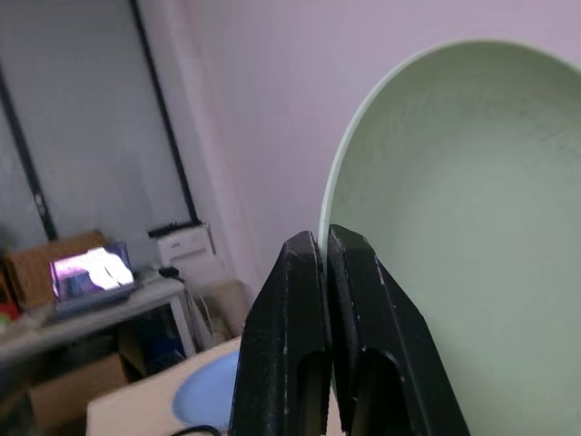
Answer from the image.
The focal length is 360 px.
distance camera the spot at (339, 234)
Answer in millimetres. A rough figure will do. about 84mm
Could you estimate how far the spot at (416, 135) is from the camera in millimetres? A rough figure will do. about 125mm
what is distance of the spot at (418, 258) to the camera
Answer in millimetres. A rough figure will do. about 121mm
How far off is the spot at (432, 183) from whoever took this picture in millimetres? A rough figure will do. about 128mm
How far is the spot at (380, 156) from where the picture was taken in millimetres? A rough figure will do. about 116mm
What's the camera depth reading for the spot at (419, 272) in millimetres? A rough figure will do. about 121mm
